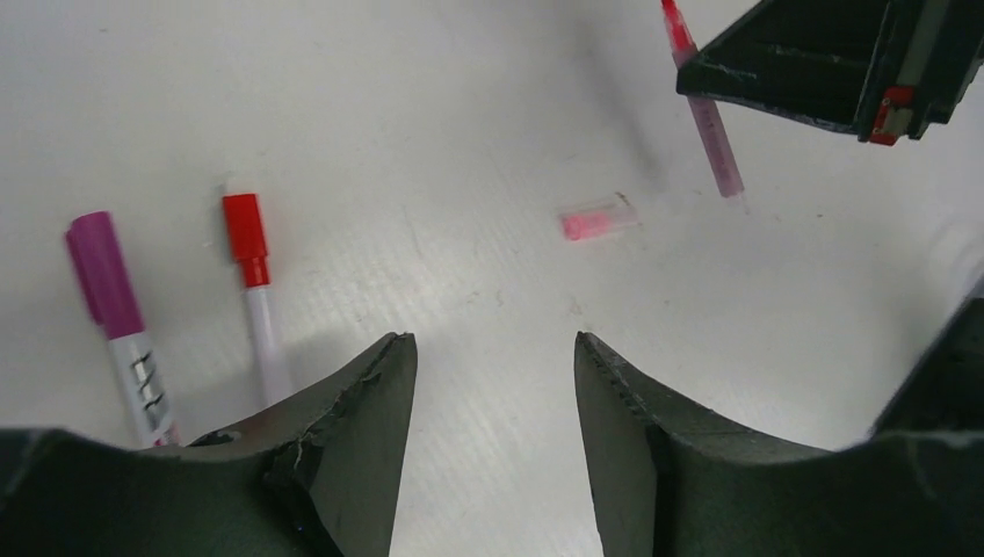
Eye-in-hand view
If a flashlight at the purple cap @ 91,237 were aimed straight at the red cap @ 240,205, which way across the photo would its beam point, right or left?
A) left B) right
=> B) right
Suppose a calibration error shifted a marker from the purple cap @ 91,237 to the red cap @ 240,205. In which direction is the shift, left or right?
A) right B) left
=> A) right
